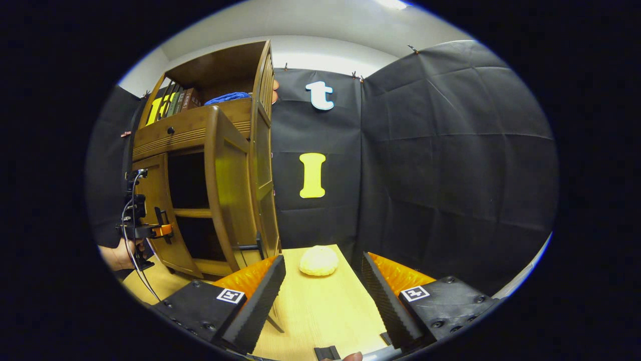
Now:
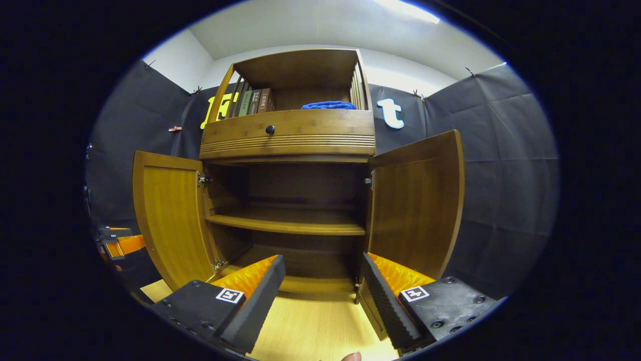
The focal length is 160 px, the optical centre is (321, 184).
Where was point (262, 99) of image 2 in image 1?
[185, 99]
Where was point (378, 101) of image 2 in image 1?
[307, 85]
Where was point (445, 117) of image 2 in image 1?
[380, 95]
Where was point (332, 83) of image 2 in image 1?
[252, 73]
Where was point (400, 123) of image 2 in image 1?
[330, 104]
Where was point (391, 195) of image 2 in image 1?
[239, 176]
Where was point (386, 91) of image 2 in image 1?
[319, 74]
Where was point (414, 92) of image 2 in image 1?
[353, 74]
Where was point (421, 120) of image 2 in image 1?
[357, 100]
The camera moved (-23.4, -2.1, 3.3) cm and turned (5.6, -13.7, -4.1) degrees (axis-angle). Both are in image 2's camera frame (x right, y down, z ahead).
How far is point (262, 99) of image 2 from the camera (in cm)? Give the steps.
Match in image 1: (185, 99)
Lens distortion: too large to triangulate
Depth by eye ≈ 64.0 cm
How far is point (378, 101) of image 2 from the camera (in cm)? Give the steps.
Match in image 1: (307, 85)
Lens distortion: too large to triangulate
Depth by eye ≈ 101.0 cm
